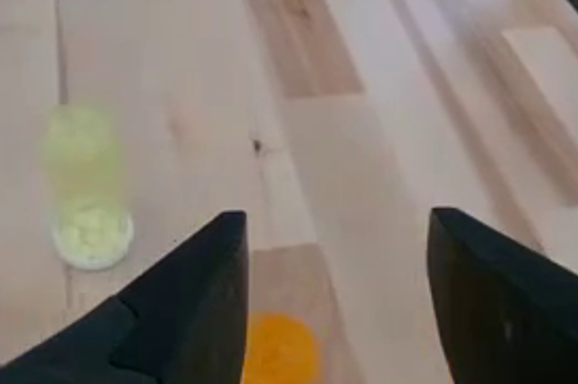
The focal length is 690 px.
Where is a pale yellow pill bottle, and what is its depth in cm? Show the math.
Pixel: (81, 145)
Endpoints: (51, 191), (127, 182)
Apparent size = √((127 − 51)² + (191 − 182)²) = 77 px
Physical size ≈ 2.3 cm
Distance from the camera = focal length × physical size ÷ apparent size = 690 × 2.3 ÷ 77 = 20.6 cm
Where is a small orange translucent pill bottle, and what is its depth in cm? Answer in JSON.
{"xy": [281, 372], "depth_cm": 15.7}
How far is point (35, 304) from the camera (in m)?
0.225
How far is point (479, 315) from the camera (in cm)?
8.5
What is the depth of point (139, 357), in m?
0.062
